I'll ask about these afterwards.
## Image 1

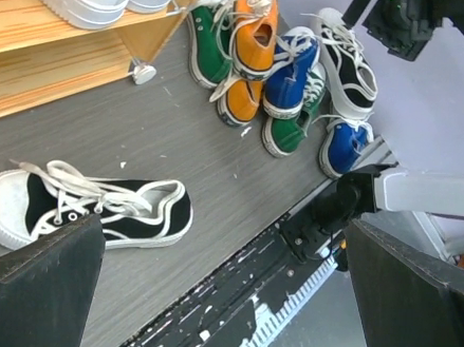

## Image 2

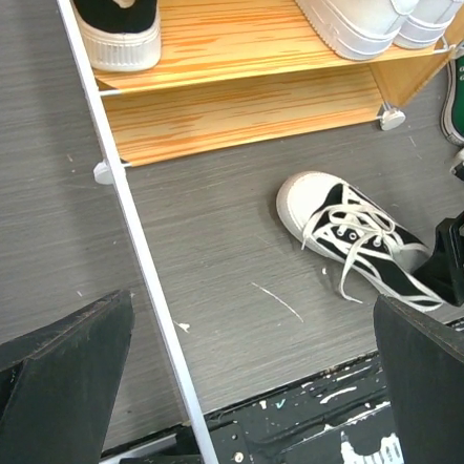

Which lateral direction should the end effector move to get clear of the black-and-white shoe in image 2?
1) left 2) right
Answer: 1
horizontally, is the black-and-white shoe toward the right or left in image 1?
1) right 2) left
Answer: 2
